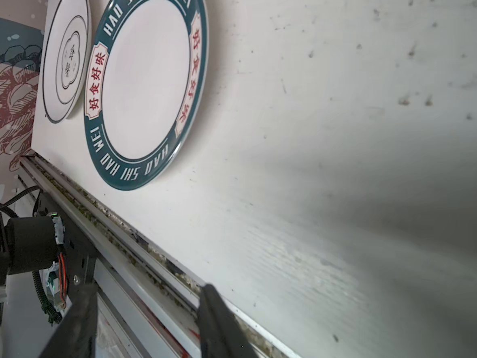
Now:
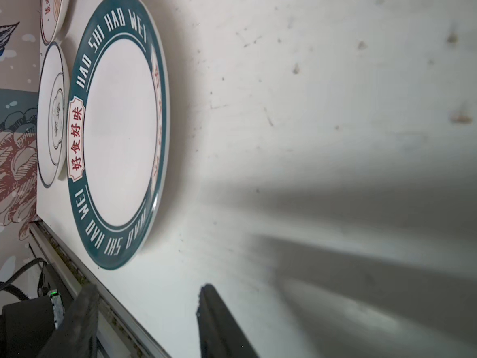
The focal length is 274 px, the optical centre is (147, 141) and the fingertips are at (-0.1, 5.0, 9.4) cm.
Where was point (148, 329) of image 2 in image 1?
[151, 238]
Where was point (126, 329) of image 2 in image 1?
[123, 245]
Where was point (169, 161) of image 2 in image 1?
[198, 110]
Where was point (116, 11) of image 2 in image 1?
out of view
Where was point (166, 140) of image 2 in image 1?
[200, 92]
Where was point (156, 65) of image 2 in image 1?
[197, 29]
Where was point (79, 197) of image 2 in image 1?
[95, 133]
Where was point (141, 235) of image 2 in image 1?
[162, 166]
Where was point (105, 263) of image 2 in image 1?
[121, 186]
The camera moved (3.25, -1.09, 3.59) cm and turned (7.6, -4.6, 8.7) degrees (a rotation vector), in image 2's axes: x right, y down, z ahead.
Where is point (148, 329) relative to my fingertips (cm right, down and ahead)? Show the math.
In image 1: (151, 238)
Lens distortion: small, but non-square pixels can throw off triangulation
Estimated depth ≈ 17.0 cm
Right of the camera ≈ 0.1 cm
Down from the camera ≈ 10.9 cm
Offset = (right, down, depth) - fingertips = (0.1, 10.9, 17.0) - (-0.1, 5.0, 9.4) = (0.2, 5.9, 7.6) cm
Between the fingers? no
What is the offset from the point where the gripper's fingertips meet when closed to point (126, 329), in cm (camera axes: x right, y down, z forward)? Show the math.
In image 1: (123, 245)
Lens distortion: small, but non-square pixels can throw off triangulation
Estimated depth ≈ 22.2 cm
Right of the camera ≈ -1.6 cm
Down from the camera ≈ 14.3 cm
Offset = (right, down, depth) - fingertips = (-1.6, 14.3, 22.2) - (-0.1, 5.0, 9.4) = (-1.5, 9.3, 12.8) cm
Between the fingers? no
